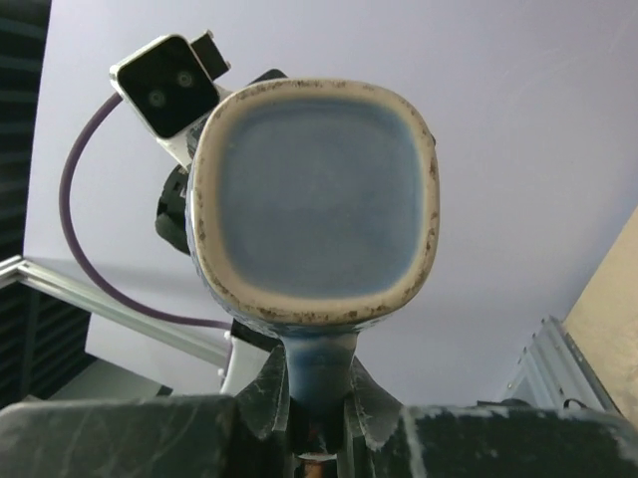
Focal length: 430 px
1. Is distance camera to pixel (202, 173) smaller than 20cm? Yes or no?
Yes.
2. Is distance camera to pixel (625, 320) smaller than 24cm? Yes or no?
No.
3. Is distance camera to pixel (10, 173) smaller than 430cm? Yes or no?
Yes.
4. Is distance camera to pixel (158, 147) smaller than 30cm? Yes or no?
No.
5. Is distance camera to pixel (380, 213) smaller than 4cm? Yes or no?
No.
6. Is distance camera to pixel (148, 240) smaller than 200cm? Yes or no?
Yes.
